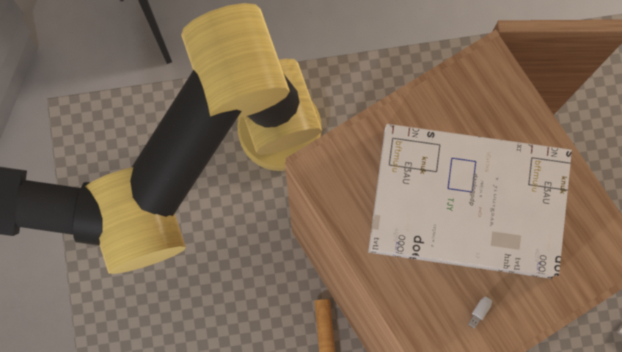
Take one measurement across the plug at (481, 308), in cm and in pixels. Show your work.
True size ≈ 3.4 cm
Edge pixels: (471, 326), (488, 298)
Apparent size = √((488 - 471)² + (326 - 298)²) = 33 px
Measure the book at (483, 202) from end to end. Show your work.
True size ≈ 20.0 cm
Edge pixels: (377, 188), (565, 214)
Apparent size = √((565 - 377)² + (214 - 188)²) = 190 px
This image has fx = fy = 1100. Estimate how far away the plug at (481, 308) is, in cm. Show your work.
Depth = focal length · true size / apparent size = 1100 · 3.4 / 33 = 113.3 cm
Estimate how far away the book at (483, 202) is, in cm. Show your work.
Depth = focal length · true size / apparent size = 1100 · 20.0 / 190 = 115.8 cm
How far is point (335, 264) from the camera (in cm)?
134.8
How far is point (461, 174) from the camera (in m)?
1.17
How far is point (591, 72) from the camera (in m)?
1.40
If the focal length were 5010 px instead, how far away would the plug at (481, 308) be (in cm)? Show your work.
Depth = focal length · true size / apparent size = 5010 · 3.4 / 33 = 516.2 cm
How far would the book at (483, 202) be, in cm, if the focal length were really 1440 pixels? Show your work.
Depth = focal length · true size / apparent size = 1440 · 20.0 / 190 = 151.6 cm
